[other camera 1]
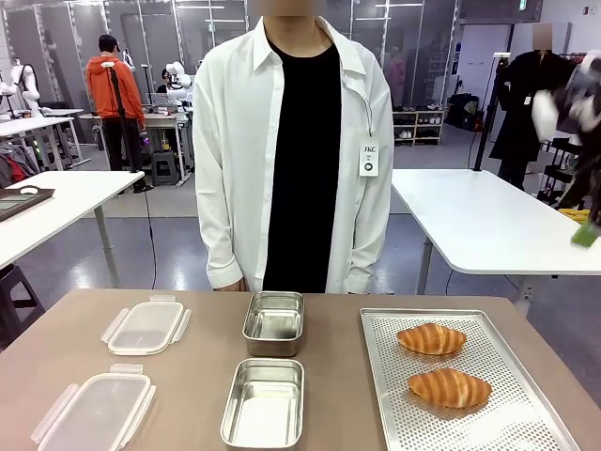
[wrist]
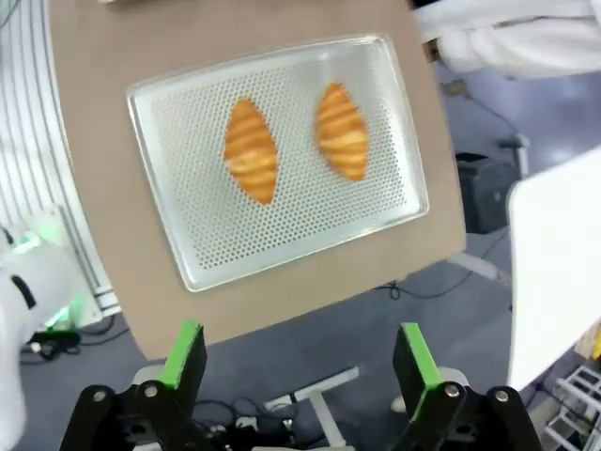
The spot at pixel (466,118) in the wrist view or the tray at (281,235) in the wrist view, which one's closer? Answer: tray at (281,235) in the wrist view
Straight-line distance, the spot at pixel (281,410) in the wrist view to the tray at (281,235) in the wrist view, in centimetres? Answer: 144.7
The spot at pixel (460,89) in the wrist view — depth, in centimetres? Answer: 151.3
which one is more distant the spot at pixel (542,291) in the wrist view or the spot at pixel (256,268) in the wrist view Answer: spot at pixel (542,291) in the wrist view
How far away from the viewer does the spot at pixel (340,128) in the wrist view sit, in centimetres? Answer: 45.1
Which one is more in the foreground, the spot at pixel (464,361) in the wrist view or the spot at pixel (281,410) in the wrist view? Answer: spot at pixel (281,410) in the wrist view
